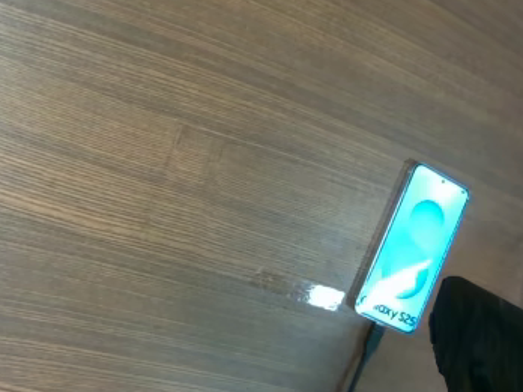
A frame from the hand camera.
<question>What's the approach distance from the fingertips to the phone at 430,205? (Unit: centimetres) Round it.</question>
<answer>About 30 cm</answer>
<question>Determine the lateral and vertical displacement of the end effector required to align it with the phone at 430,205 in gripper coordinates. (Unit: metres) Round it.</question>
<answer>Right: 0.21 m and down: 0.18 m</answer>
